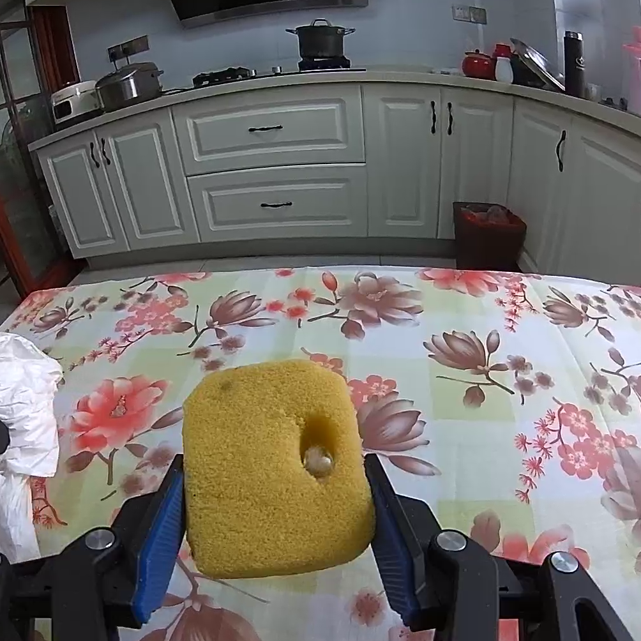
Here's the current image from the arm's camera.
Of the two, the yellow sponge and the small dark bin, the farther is the small dark bin.
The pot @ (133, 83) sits 132.7 cm from the camera.
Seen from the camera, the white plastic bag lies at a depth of 18.9 cm.
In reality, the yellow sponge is 5.0 cm wide.
